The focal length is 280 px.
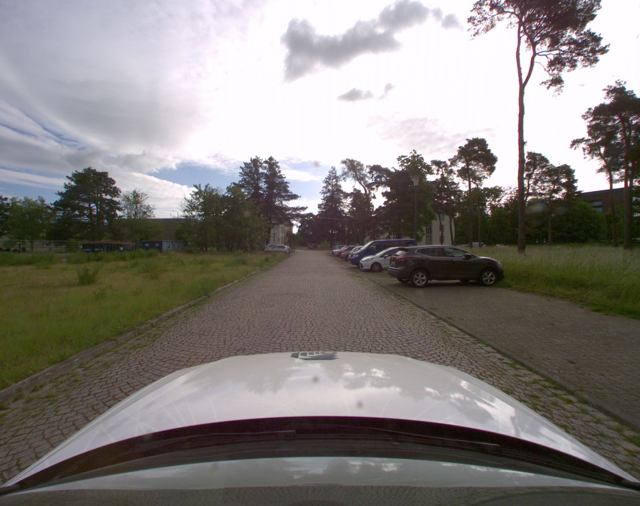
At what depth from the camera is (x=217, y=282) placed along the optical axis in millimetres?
10851

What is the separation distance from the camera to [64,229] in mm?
55067

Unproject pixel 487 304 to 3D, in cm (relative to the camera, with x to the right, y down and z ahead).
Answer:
(434, 132, 759)

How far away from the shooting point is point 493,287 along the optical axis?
35.0 ft

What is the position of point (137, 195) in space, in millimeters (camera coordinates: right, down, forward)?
(-42819, -13415, 64677)

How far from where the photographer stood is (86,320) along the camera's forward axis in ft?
17.1

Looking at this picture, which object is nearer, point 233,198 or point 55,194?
point 233,198

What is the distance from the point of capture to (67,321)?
5375 mm

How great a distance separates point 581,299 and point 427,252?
205 inches

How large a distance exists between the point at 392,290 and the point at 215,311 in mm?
6120

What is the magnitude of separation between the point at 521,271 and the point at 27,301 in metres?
15.8

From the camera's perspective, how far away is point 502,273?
1109 centimetres

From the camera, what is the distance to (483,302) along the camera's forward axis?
26.0 feet

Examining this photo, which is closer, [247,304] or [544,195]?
[247,304]

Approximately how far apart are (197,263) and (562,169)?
71498mm

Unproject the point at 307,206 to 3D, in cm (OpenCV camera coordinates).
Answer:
(-302, -1057, 6426)

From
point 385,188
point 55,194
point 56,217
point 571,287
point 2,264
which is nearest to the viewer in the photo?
point 571,287

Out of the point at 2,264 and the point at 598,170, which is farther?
the point at 598,170

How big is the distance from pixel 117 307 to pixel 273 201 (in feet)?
196

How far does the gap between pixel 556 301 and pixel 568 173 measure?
68.7m

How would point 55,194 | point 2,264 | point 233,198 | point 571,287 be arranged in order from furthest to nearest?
point 55,194 → point 233,198 → point 2,264 → point 571,287

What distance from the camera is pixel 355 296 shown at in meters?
8.56

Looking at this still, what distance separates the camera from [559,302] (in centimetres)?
787
